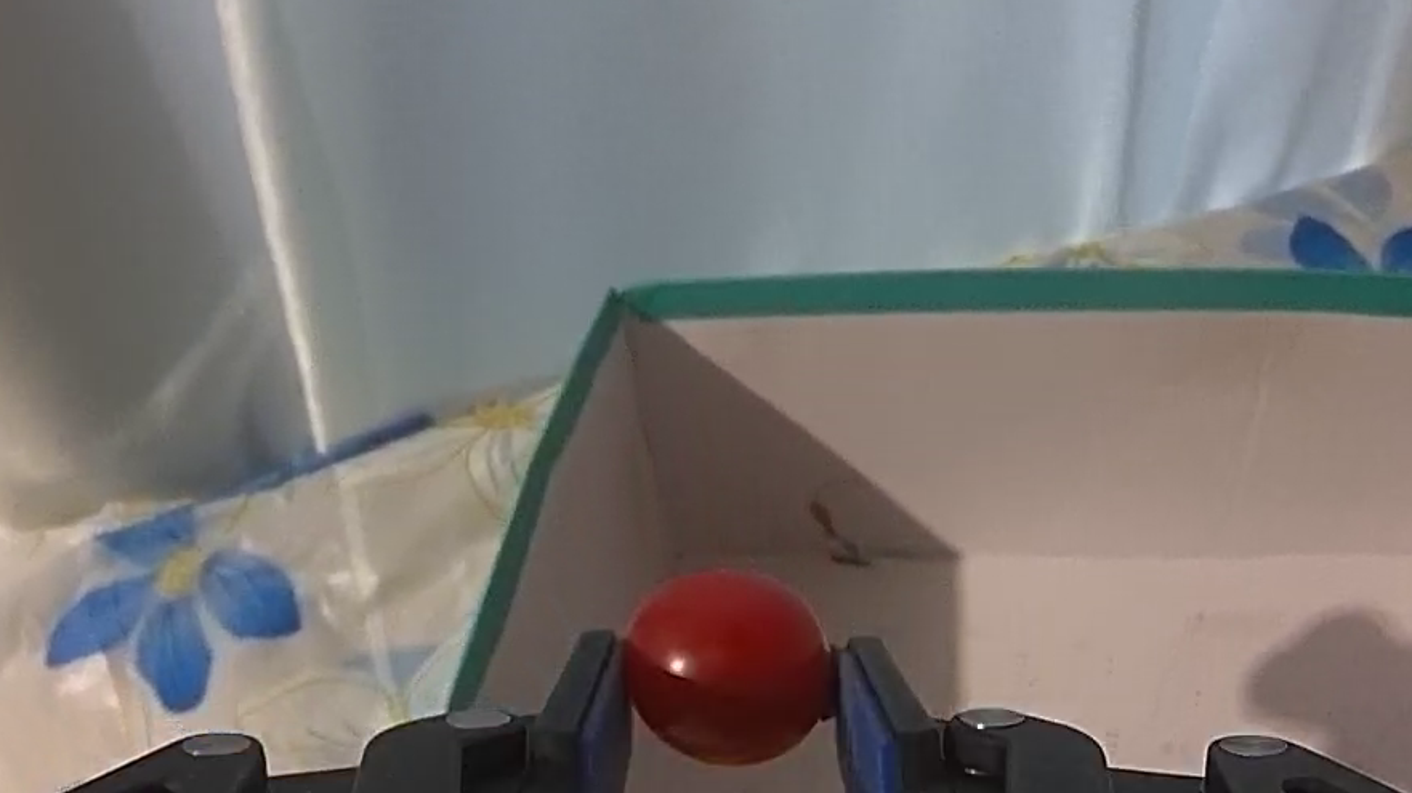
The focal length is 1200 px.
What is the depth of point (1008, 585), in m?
0.35
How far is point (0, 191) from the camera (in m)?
0.31
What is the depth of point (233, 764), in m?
0.09
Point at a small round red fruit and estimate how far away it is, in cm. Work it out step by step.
Pixel: (725, 652)
Opposite edges: (727, 569), (727, 764)
Apparent span = 764 - 569 = 195 px
Actual span: about 2.3 cm
Depth = focal length * actual span / apparent span = 1200 * 2.3 / 195 = 14.2 cm
